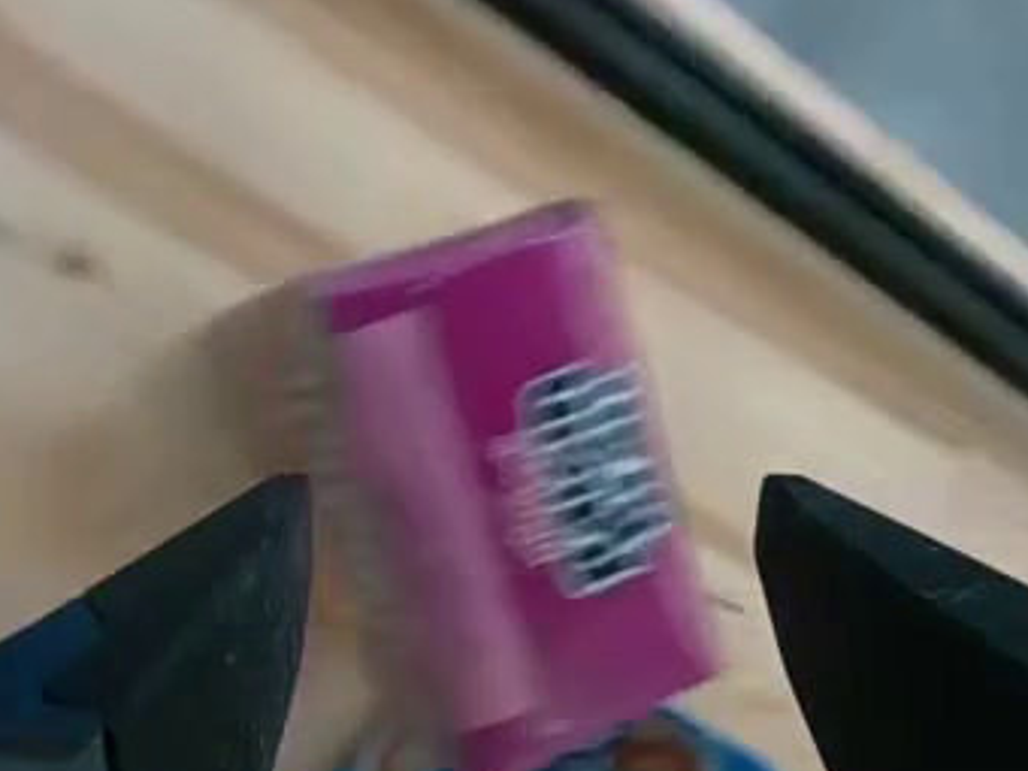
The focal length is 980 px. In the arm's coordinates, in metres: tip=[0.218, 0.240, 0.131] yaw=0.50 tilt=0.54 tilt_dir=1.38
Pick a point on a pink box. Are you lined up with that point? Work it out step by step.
Pink box: at (491, 445)
Going straight down, the gripper lands at: (474, 506)
Gap right in the image ≈ 0.002 m
Gap up in the image ≈ 0.008 m
Image right, in the arm's axes = (cos(yaw), sin(yaw)) = (cos(0.50), sin(0.50)) = (0.878, 0.479)
Image up, in the arm's axes = (-sin(yaw), cos(yaw)) = (-0.479, 0.878)
Move = gap right × image right + gap up × image up = 0.002 × (0.878, 0.479) + 0.008 × (-0.479, 0.878) = (-0.002, 0.008) m
Target = tip + move = (0.218, 0.240) + (-0.002, 0.008) = (0.216, 0.248) m
Length of the move = √((-0.002)² + 0.008²) = 0.008 m
Lined up (within 0.02 m)? 0.008 < 0.02, so yes
